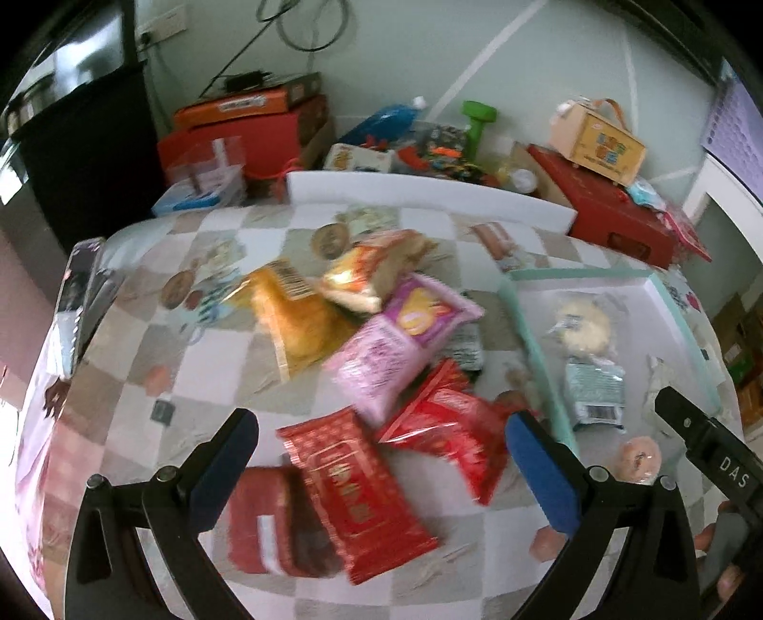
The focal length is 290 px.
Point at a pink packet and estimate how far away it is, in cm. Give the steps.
Location: (393, 347)
Edge pixels: (350, 396), (450, 288)
Apparent span = sqrt((450 - 350)**2 + (396 - 288)**2) = 147 px
Actual span ~ 10.3 cm
Distance = focal length * actual span / apparent span = 290 * 10.3 / 147 = 20.3 cm
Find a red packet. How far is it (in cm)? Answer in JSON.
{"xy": [361, 507], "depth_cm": 15.7}
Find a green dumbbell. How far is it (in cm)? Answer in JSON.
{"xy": [478, 112], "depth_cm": 43.4}
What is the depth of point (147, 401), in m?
0.187
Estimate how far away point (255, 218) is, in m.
0.309
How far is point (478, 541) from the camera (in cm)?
15.1
